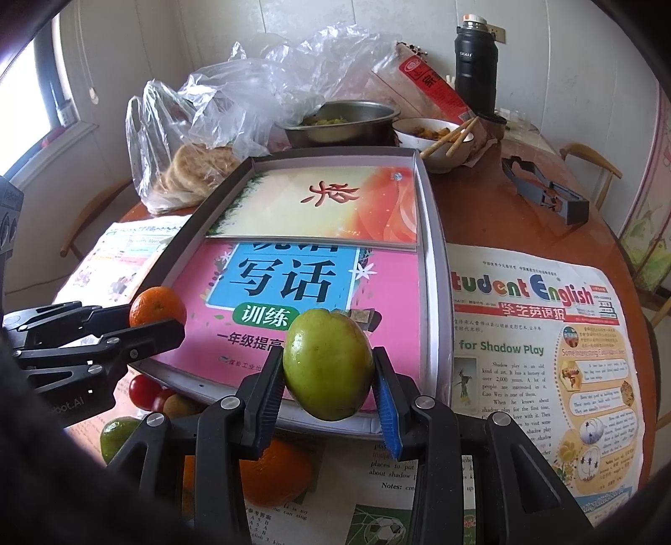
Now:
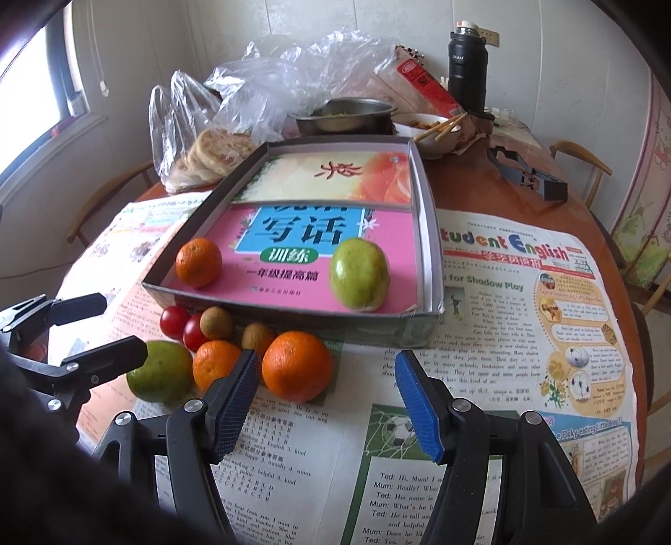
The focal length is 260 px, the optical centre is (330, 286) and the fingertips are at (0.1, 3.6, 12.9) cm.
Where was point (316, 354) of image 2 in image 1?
[287, 467]
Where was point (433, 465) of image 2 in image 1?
out of view
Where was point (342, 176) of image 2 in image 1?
[334, 201]
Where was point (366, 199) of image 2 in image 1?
[361, 236]
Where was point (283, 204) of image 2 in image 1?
[263, 241]
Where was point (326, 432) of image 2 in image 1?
[304, 528]
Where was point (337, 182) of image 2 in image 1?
[327, 210]
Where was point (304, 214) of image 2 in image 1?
[286, 256]
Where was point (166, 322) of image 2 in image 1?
[134, 392]
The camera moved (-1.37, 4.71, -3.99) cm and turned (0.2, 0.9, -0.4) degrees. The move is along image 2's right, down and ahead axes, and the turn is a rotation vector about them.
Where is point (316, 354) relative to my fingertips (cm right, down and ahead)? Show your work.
Same point in image 1: (287, 467)
Lens distortion: too large to triangulate
Estimated depth ≈ 13.1 cm
Right of the camera = (x - centre x) * depth / focal length = (316 - 330) * 13.1 / 260 = -0.7 cm
Down from the camera = (y - centre y) * depth / focal length = (354 - 286) * 13.1 / 260 = 3.4 cm
From the fingertips = (right, down, depth) - fingertips = (-0.7, 3.4, 13.1) - (0.1, 3.6, 12.9) = (-0.8, -0.2, 0.2) cm
Would closing now pinch that exact spot? yes
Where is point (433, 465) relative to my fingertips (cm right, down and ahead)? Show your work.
Same point in image 1: out of view, so can't triangulate
Estimated depth ≈ 10.9 cm
Right of the camera ≈ 5.6 cm
Down from the camera ≈ 9.8 cm
From the fingertips = (right, down, depth) - fingertips = (5.6, 9.8, 10.9) - (0.1, 3.6, 12.9) = (5.5, 6.2, -2.0) cm
Would closing now pinch that exact spot? no
